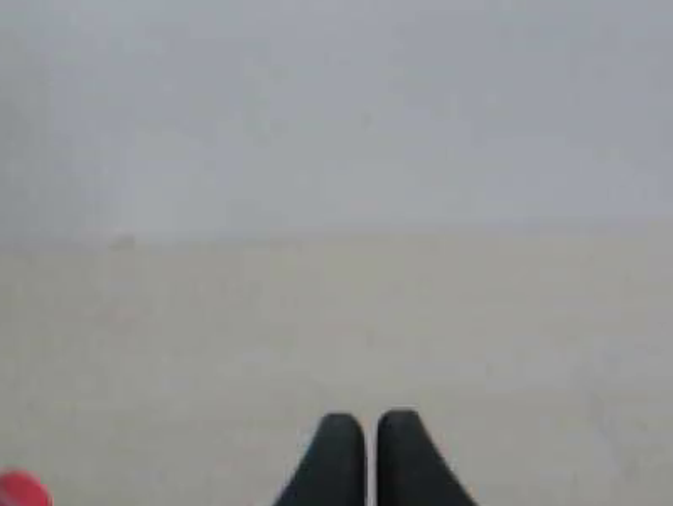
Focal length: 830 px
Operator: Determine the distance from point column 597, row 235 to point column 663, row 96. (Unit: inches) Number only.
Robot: 4.9
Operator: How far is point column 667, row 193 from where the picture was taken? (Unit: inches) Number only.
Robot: 26.3
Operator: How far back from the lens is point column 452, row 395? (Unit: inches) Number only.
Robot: 20.1
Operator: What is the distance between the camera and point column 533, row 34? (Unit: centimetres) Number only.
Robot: 61.8
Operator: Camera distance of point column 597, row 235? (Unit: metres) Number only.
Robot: 0.689
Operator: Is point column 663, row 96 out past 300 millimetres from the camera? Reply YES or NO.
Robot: YES
